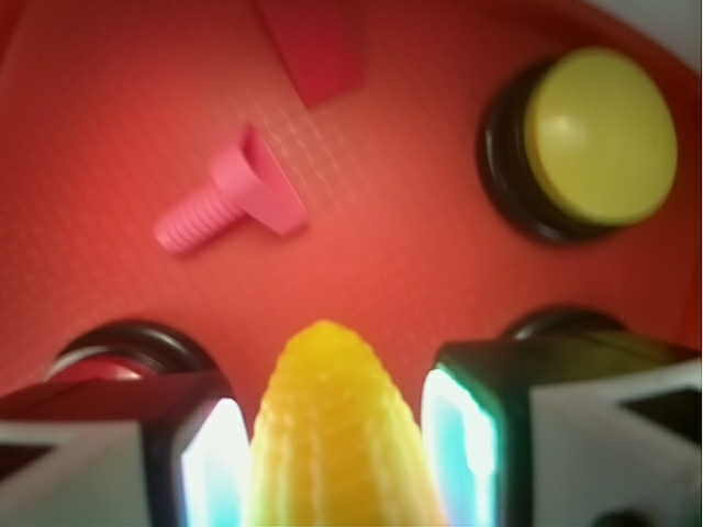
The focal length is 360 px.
viewer distance to the point at <427, 265>:
169 mm
distance camera to the point at <347, 24>:
158 mm
camera-to-point at <556, 246> distance:
172 mm
the point at <77, 49> camera range:
154 mm
